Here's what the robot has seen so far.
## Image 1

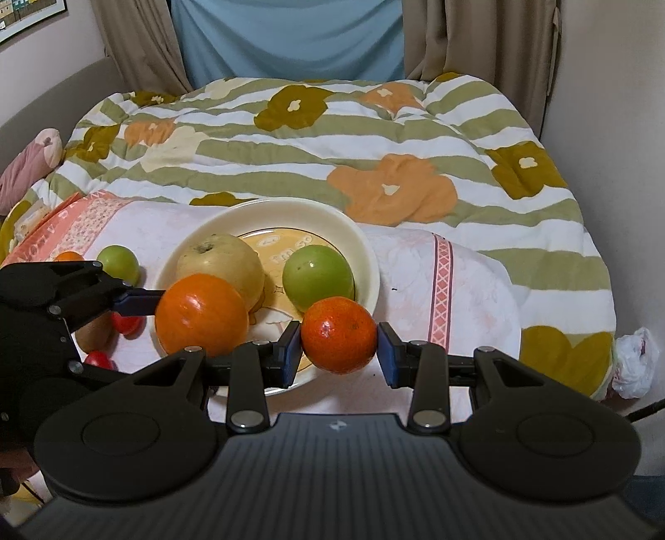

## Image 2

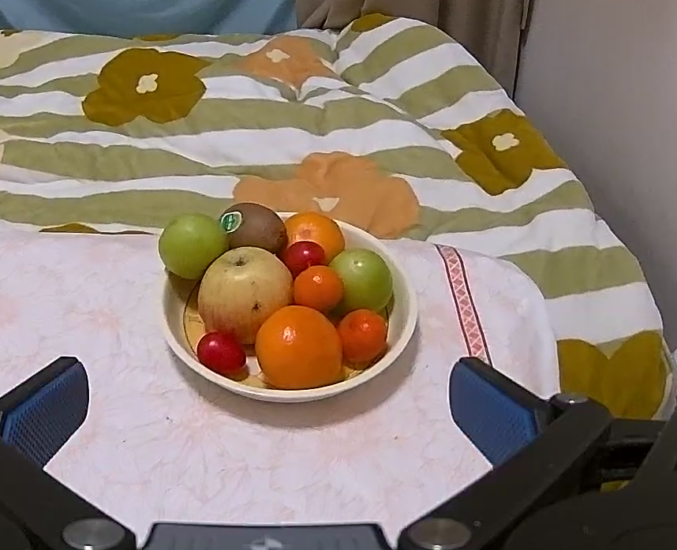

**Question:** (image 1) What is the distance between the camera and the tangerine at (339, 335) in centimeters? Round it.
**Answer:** 12

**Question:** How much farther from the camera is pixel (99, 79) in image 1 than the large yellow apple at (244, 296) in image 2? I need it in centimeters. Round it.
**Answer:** 64

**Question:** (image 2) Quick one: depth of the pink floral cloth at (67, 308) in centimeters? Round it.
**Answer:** 46

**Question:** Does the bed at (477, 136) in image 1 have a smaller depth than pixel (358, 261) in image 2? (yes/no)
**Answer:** No.

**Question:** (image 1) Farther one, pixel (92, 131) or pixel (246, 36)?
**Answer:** pixel (246, 36)

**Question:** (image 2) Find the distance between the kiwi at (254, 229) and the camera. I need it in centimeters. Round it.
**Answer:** 46

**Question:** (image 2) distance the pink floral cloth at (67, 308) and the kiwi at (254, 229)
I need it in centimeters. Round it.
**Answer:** 17

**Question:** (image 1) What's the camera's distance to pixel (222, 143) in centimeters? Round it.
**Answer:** 81

